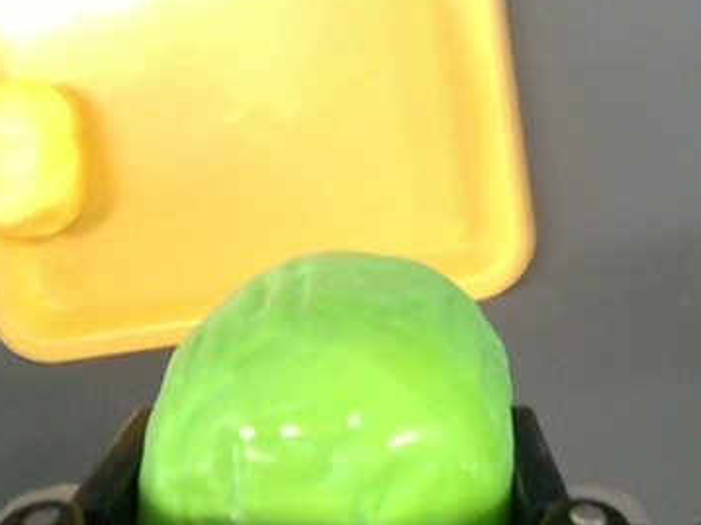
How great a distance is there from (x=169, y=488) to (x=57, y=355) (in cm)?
38.6

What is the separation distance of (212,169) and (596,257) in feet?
0.81

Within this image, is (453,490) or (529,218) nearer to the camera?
(453,490)

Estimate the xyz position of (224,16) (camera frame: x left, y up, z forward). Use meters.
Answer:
(0.076, 0.148, 0.445)

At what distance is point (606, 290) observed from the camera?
0.48m

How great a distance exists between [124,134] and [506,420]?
1.270 ft

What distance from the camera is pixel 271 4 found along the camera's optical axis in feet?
1.45

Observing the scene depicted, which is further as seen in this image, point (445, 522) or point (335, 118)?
point (335, 118)

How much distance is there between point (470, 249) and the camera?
46.8cm

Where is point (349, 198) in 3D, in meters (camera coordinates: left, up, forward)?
(0.000, 0.040, 0.470)

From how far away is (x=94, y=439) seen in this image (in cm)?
51.5

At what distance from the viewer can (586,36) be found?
0.45m

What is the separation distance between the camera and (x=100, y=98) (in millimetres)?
458

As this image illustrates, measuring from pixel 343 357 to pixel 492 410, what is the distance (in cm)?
2.6

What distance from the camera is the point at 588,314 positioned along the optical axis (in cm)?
48.8

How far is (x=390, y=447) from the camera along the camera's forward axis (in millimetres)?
115

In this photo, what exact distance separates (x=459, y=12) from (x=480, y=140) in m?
0.08

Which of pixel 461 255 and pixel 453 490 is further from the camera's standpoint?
pixel 461 255

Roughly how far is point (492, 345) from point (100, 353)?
0.39 meters

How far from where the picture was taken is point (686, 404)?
0.50 metres

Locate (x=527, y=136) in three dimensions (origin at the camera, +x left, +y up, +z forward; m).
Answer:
(-0.110, 0.078, 0.461)
